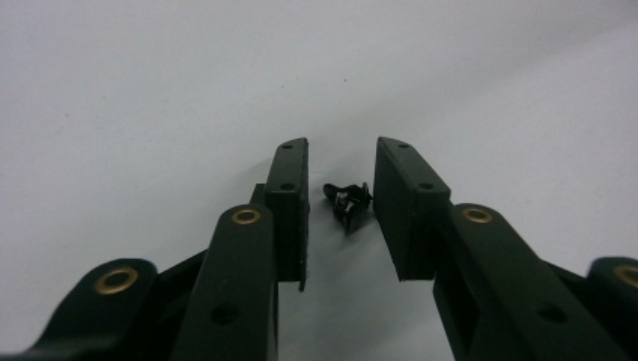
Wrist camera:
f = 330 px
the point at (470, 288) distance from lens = 0.062 metres.
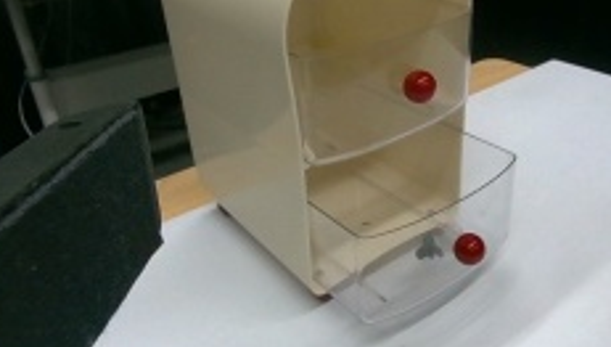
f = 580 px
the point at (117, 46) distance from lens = 2.074 metres.
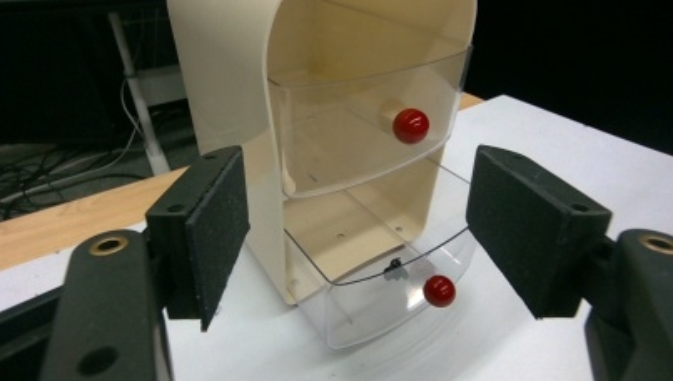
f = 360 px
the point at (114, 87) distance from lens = 1.580 metres.
